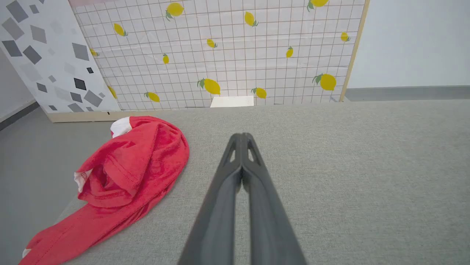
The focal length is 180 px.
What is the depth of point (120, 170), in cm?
23.3
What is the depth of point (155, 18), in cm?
77.2
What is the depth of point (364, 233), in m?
0.197
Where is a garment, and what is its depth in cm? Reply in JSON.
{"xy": [126, 176], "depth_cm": 23.0}
